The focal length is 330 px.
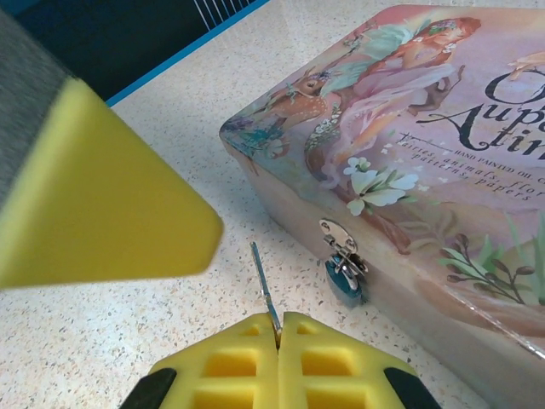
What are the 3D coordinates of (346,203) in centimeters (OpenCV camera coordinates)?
(3.2, -0.2, 14.7)

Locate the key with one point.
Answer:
(263, 285)

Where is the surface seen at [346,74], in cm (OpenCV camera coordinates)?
(4.7, -8.6, 21.5)

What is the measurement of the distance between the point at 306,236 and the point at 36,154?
17.6 cm

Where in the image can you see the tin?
(427, 169)

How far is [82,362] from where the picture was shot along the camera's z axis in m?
0.25

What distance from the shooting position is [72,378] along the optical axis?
241mm

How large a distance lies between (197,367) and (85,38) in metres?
0.70

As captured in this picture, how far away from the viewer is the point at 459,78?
174mm

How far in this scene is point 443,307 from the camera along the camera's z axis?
11.5cm

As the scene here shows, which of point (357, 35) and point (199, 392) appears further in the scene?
point (357, 35)

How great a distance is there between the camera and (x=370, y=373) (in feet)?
0.20

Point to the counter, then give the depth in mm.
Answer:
(93,341), 257 mm

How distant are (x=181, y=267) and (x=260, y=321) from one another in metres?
0.03

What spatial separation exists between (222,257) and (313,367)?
199 mm

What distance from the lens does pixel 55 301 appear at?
0.995 ft

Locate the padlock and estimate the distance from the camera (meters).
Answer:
(345,281), 0.177 meters

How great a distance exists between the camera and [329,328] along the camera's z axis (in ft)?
0.27

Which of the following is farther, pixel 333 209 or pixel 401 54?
pixel 401 54

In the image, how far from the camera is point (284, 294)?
22.6 centimetres

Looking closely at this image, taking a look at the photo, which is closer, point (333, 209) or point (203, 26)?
point (333, 209)
